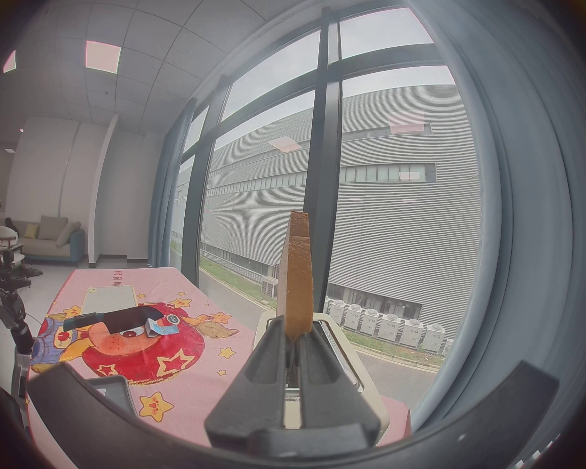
Q: What distance separates point 254,110 from point 159,194?
A) 185.6 cm B) 697.2 cm C) 95.8 cm D) 359.7 cm
A: A)
Q: What distance separates point 160,191 from point 373,236?
A) 257.0 cm B) 2684.9 cm C) 1228.1 cm D) 561.8 cm
A: A)
Q: What distance separates point 391,132 from point 160,349?
A) 99.9 cm B) 288.8 cm C) 169.9 cm
A: A)
Q: Distance of point 199,91 from the lens?
A) 116.4 cm B) 171.2 cm
A: B)
Q: Which sits further from the lens, point 159,194 or point 391,132?
A) point 391,132 B) point 159,194
A: B)
Q: Is point 254,110 at less than 46 cm from the camera?
A) No B) Yes
A: A)
Q: How much larger is the depth of point 160,191 than that of point 373,236?
A) 62.6 cm B) 132.6 cm C) 595.7 cm D) 281.1 cm
A: B)
Q: How far away from the viewer does point 160,349 sit?
A) 50.5 cm B) 27.3 cm
A: B)
